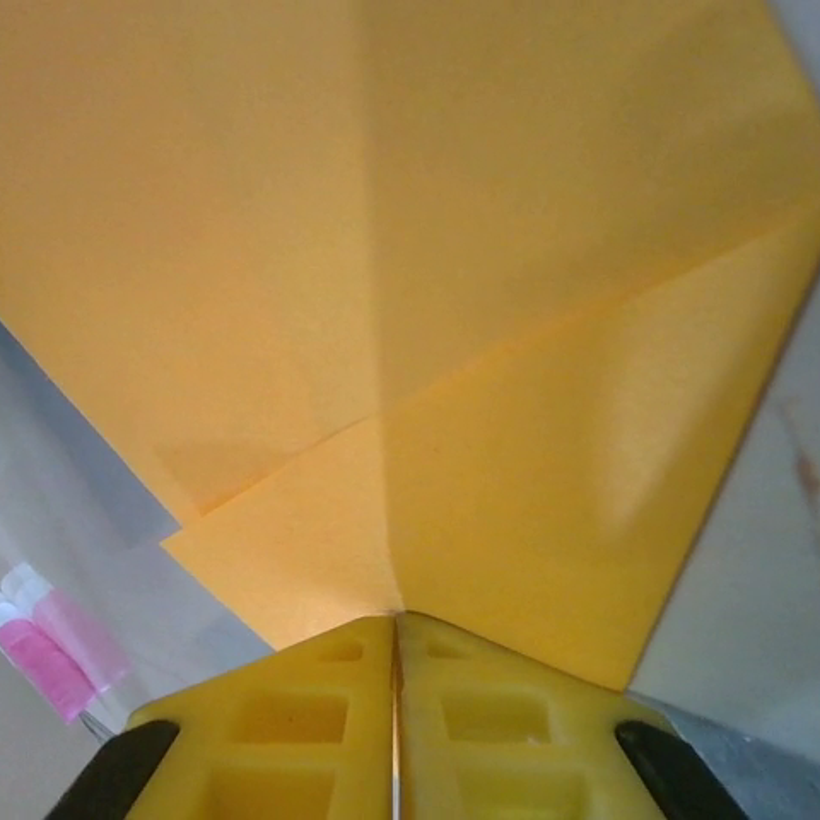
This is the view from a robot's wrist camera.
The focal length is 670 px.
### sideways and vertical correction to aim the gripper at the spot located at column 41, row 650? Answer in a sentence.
Move 22.9 cm to the left and 26.2 cm down to align with the spot located at column 41, row 650.

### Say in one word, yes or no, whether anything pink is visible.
Yes

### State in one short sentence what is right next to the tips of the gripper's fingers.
The orange-yellow paper is right next to the tips of the gripper's fingers.

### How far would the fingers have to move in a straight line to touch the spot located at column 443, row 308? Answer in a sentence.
Distance is 5.5 cm.

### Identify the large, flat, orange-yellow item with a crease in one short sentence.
It is a folded piece of paper.

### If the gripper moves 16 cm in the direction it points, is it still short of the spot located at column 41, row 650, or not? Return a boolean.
True

